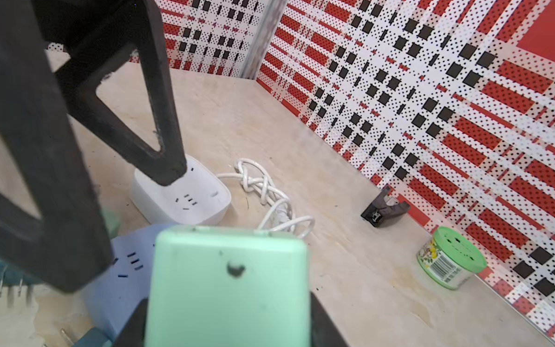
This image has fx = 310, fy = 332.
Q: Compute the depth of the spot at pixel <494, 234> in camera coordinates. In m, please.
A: 0.625 meters
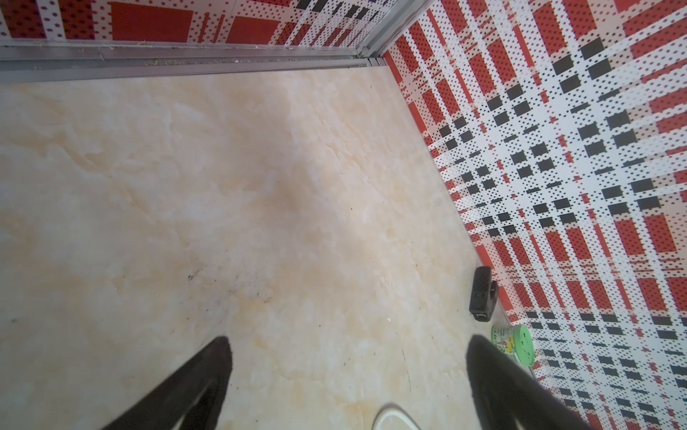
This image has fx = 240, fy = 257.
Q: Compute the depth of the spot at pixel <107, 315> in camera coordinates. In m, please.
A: 0.152 meters
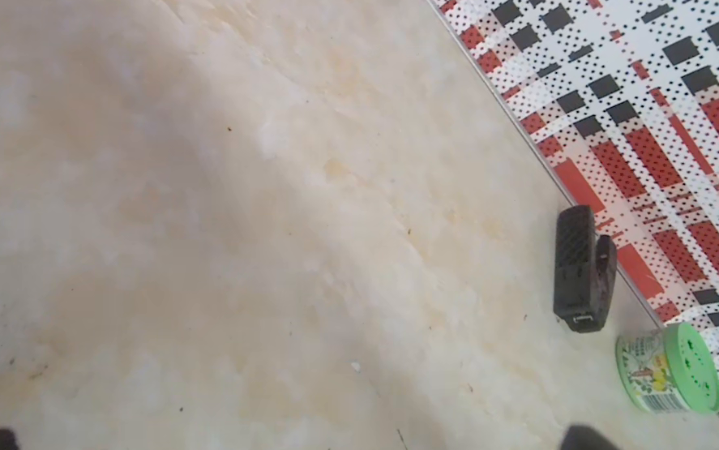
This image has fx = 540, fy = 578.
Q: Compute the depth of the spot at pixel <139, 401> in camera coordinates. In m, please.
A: 0.231 meters
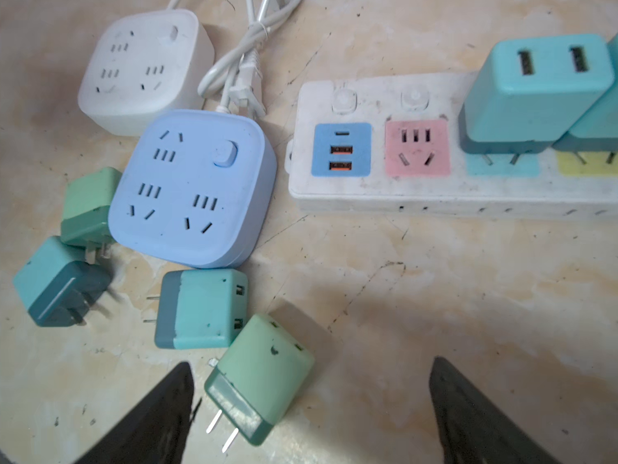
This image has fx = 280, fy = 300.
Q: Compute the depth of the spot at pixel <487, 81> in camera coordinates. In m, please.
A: 0.115 meters
